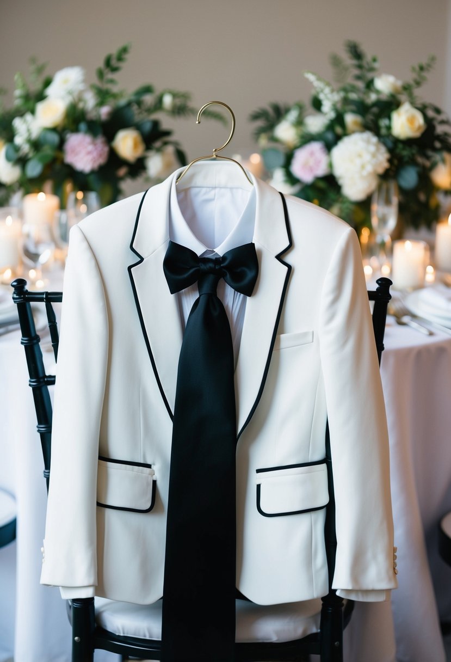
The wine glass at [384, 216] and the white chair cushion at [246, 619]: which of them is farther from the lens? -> I'd go with the wine glass.
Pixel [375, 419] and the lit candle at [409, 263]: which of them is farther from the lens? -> I'd go with the lit candle at [409, 263].
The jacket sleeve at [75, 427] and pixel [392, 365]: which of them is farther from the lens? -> I'd go with pixel [392, 365].
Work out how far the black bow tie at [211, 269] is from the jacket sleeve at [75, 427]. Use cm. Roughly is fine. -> ~31 centimetres
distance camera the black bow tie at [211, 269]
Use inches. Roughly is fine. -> 58 inches from the camera.
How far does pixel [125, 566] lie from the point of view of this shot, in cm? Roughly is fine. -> 148 centimetres.
